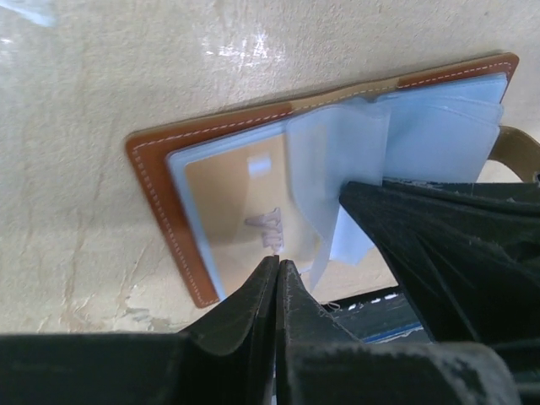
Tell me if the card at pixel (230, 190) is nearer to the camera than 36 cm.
yes
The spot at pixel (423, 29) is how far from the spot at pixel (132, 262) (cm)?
14.9
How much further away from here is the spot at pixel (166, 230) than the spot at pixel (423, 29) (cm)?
2.6
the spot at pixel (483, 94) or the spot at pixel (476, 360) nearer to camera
spot at pixel (476, 360)
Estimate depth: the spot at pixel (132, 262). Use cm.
16.1
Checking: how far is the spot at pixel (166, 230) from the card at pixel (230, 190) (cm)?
3.2
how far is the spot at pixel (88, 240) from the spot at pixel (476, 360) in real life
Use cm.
14.4
